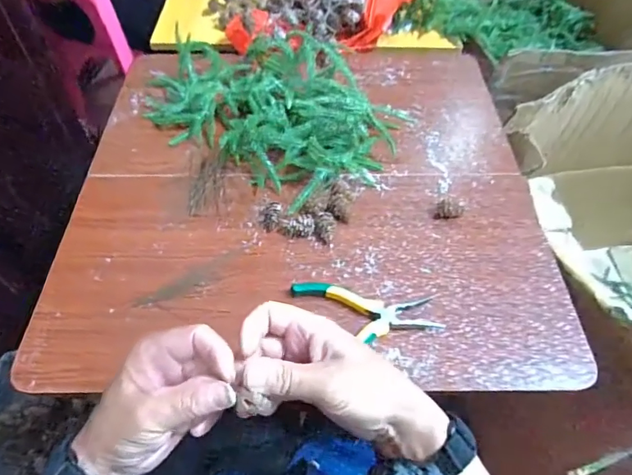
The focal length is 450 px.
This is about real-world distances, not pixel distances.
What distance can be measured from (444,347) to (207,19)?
0.78 meters

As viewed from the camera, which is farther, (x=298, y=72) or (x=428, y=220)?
(x=298, y=72)

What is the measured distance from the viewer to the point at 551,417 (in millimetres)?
645

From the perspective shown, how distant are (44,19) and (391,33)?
797 mm

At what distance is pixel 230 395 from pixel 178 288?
0.23m

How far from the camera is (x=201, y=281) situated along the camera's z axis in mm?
500

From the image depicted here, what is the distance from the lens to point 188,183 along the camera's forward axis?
0.58 m

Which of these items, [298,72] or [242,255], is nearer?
[242,255]

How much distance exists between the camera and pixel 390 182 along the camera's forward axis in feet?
1.96

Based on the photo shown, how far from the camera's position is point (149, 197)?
56.0 cm

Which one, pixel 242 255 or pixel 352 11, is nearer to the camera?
pixel 242 255

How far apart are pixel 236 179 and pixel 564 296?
0.42m

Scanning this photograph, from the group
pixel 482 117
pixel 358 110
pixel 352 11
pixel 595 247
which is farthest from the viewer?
pixel 595 247

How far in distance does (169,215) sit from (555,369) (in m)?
0.46

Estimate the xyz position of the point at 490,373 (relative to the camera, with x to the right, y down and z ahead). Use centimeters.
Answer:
(17.1, 13.4, 44.6)

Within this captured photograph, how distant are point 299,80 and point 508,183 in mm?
316

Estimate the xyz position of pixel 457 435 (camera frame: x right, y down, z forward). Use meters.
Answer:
(0.097, 0.137, 0.314)

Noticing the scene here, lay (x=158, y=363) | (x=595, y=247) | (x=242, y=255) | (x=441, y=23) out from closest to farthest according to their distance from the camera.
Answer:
(x=158, y=363), (x=242, y=255), (x=441, y=23), (x=595, y=247)

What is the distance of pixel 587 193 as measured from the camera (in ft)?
3.65

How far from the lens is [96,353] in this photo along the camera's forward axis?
1.463 feet

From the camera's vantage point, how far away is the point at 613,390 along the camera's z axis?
0.55 meters

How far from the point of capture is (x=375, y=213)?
565 millimetres

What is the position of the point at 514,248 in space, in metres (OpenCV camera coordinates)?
(0.235, 0.013, 0.538)
